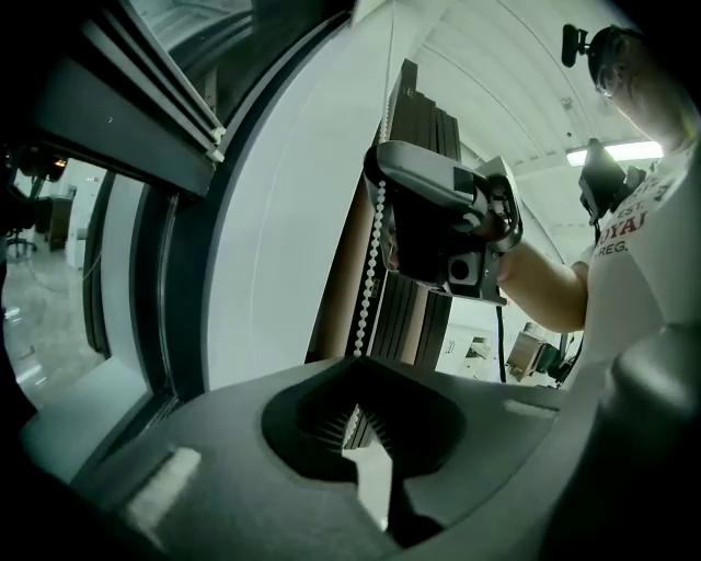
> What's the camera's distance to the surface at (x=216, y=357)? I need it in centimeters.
The depth is 31.6 cm.
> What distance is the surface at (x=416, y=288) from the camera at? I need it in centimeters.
The depth is 55.5 cm.
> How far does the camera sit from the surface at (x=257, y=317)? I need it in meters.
That's 0.330 m.
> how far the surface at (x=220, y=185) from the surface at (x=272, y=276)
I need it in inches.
Just about 8.4 in.
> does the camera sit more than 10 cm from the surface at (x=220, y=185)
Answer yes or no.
yes
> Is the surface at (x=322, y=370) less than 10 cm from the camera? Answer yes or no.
yes
